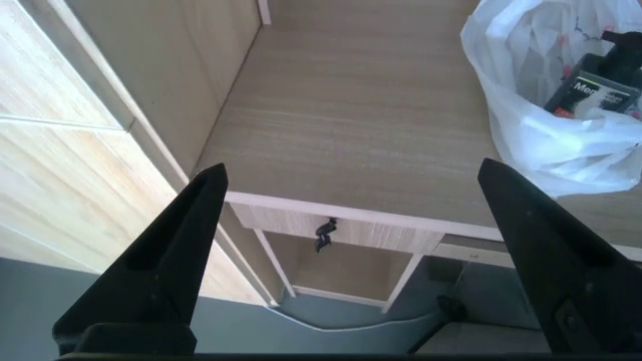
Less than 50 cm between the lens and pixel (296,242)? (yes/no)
No.
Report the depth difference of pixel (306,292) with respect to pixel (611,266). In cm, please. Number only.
82.0
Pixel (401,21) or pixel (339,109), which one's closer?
pixel (339,109)
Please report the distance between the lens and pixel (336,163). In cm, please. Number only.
38.2
